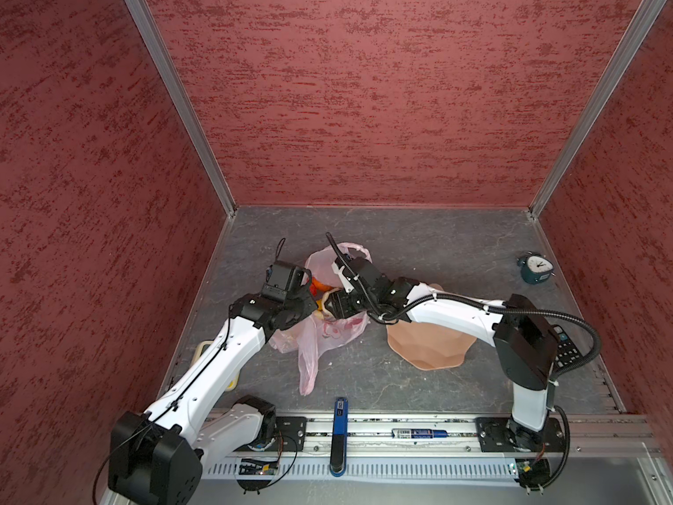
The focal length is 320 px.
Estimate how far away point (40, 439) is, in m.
0.549
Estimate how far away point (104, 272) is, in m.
0.678
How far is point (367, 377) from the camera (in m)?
0.842
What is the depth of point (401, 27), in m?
0.784
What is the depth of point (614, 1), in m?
0.759
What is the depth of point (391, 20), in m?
0.774
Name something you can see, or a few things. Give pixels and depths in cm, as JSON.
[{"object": "blue black handheld tool", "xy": [337, 466], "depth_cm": 67.0}, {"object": "small teal alarm clock", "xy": [536, 268], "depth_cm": 101.8}]
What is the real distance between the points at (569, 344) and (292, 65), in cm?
107.7
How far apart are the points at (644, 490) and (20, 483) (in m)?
1.200
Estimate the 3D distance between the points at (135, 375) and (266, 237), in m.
0.542
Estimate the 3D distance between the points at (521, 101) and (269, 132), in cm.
77.6
